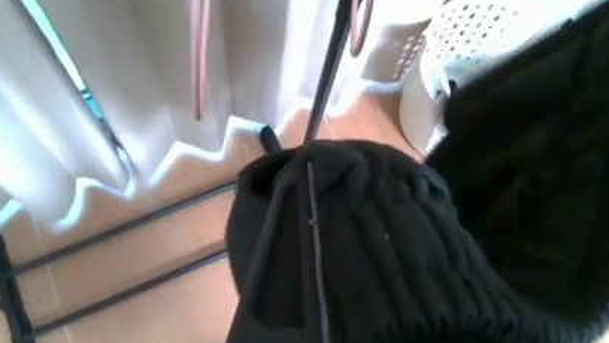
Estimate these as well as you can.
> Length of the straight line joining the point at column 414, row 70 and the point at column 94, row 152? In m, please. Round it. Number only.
0.8
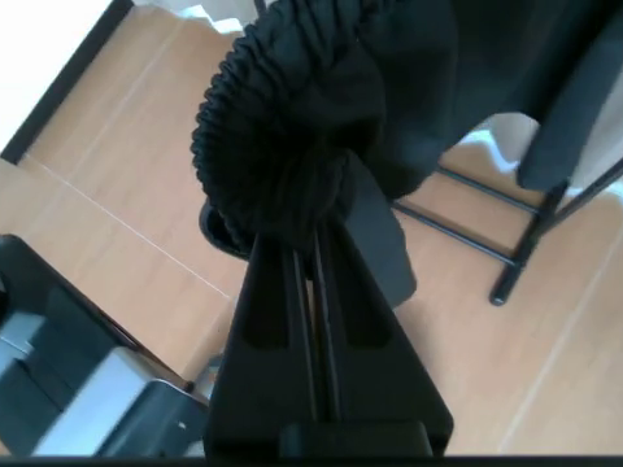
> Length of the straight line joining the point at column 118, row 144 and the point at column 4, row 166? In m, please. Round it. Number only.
0.5
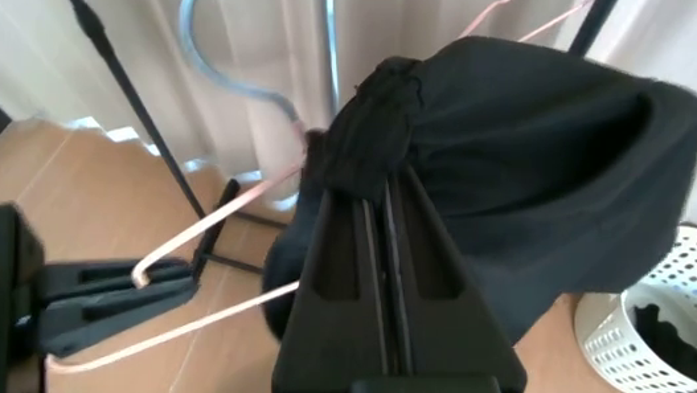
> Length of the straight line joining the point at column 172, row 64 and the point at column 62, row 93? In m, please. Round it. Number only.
0.6
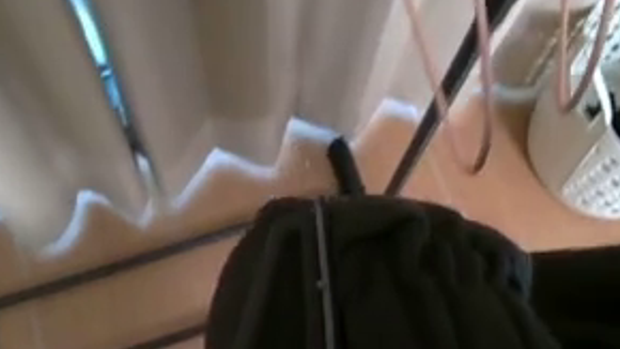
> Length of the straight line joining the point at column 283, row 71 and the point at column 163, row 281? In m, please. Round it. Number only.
0.5
